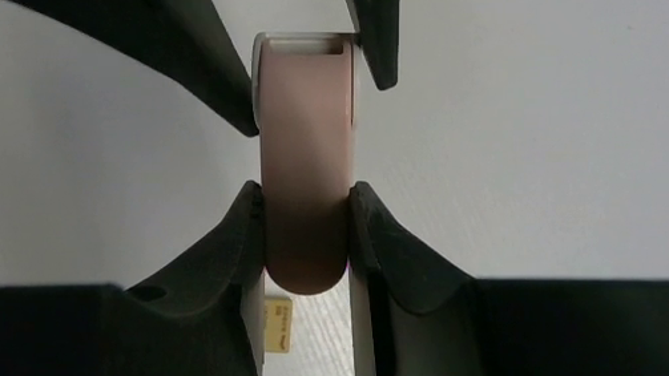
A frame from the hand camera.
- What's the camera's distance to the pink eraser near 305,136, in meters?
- 0.12 m, roughly.
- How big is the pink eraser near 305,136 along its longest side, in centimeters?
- Roughly 6 cm.
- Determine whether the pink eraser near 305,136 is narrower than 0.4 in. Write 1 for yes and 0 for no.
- 0
